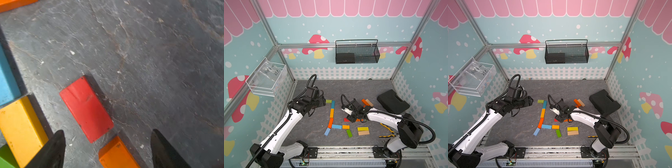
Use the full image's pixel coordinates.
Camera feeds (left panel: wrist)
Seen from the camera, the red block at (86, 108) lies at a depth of 143 millimetres.
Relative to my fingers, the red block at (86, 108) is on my left.
